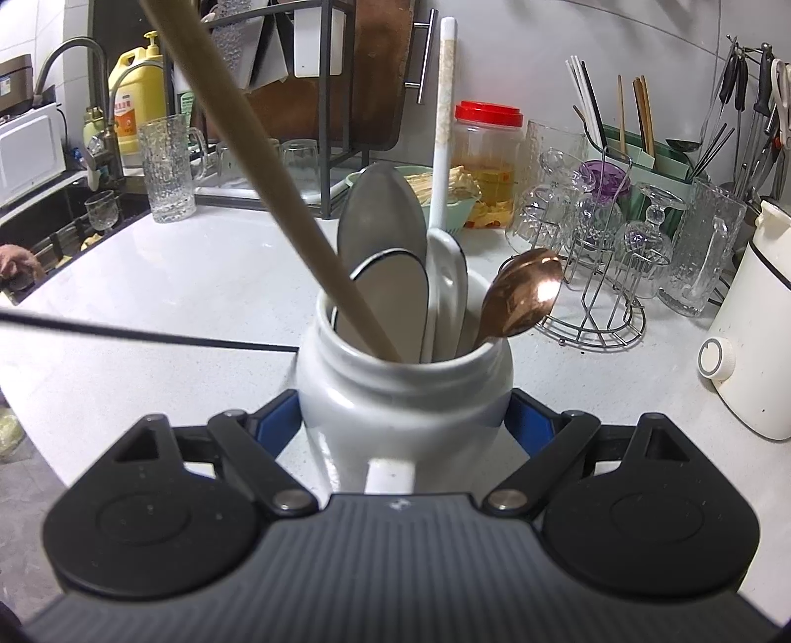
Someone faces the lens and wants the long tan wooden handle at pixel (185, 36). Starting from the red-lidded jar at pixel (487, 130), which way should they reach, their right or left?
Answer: right
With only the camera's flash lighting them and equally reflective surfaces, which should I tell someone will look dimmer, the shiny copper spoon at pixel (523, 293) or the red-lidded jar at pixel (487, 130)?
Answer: the red-lidded jar
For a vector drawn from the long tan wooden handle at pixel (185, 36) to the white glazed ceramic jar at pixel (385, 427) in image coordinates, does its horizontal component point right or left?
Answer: right
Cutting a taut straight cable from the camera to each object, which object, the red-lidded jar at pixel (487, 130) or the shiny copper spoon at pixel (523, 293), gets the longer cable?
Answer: the red-lidded jar
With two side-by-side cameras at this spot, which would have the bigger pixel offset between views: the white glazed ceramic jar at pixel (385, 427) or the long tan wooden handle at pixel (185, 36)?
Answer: the long tan wooden handle
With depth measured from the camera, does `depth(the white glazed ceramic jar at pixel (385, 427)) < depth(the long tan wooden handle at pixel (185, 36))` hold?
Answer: no
